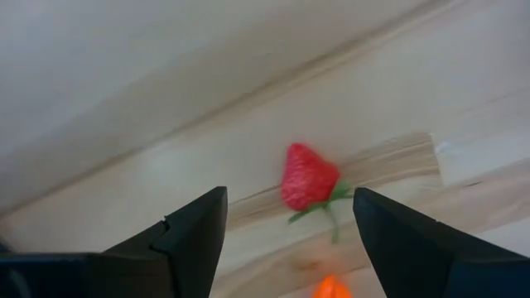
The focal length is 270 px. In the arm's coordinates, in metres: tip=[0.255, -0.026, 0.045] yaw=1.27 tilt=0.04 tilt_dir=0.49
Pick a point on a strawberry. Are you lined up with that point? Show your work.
Strawberry: pixel (311, 186)
Where the gripper would land: (281, 146)
Offset right in the image ≈ 0.018 m
Offset up in the image ≈ -0.020 m
Image right, in the arm's axes = (cos(yaw), sin(yaw)) = (cos(1.27), sin(1.27)) = (0.296, 0.955)
Image up, in the arm's axes = (-sin(yaw), cos(yaw)) = (-0.955, 0.296)
Move = offset right × image right + offset up × image up = 0.018 × (0.296, 0.955) + (-0.020) × (-0.955, 0.296) = (0.024, 0.011) m
New position = tip + move = (0.255, -0.026) + (0.024, 0.011) = (0.279, -0.015) m
Length of the move = √(0.024² + 0.011²) = 0.026 m
Lined up (within 0.02 m)? 0.026 ≥ 0.02, so no
